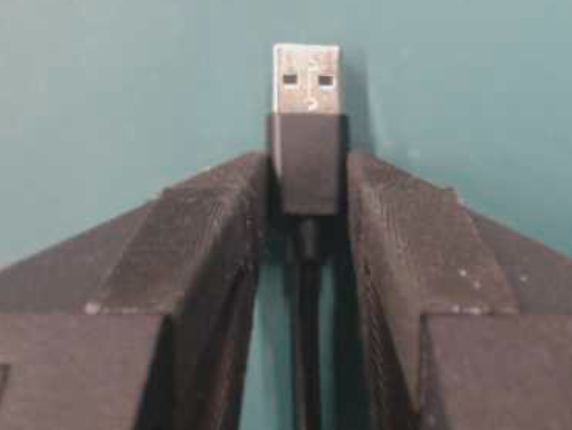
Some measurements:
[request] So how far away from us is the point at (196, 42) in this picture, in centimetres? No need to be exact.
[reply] 17 centimetres from the camera.
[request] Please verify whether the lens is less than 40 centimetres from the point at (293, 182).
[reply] Yes.
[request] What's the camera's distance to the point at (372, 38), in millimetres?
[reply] Roughly 171 millimetres.
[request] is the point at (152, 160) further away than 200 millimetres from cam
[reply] No.
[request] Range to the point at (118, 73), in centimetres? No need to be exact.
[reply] 17 centimetres or so.
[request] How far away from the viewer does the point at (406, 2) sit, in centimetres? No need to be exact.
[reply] Somewhere near 17 centimetres.
